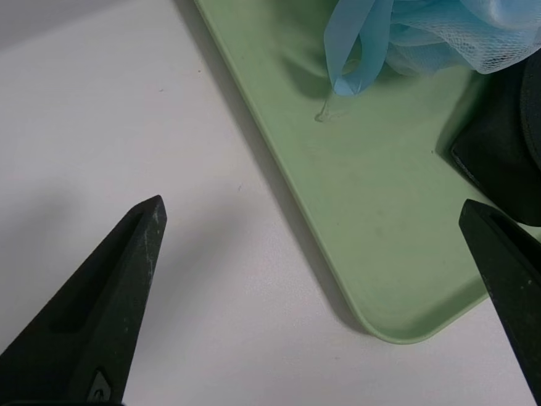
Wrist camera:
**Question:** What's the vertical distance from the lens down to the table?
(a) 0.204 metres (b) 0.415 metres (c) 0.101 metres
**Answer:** a

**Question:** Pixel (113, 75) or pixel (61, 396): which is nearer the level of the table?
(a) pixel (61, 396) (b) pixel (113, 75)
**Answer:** b

